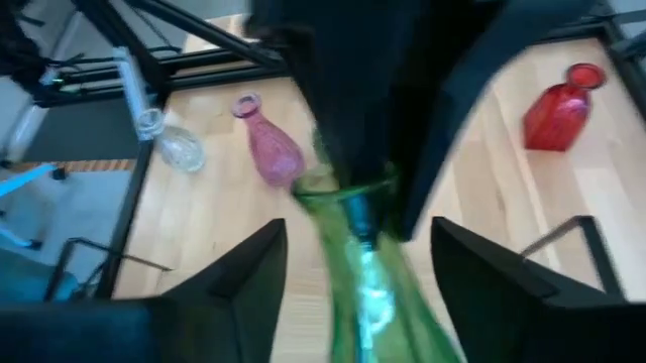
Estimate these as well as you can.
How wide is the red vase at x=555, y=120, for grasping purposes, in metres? 0.056 m.
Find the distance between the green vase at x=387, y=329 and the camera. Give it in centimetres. 10.1 cm.
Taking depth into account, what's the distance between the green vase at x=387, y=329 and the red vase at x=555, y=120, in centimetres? 39.9 cm.
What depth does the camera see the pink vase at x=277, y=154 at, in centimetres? 43.1 cm.
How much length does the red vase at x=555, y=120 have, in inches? 4.5 in.
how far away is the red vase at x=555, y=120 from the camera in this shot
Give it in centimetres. 38.3 cm.
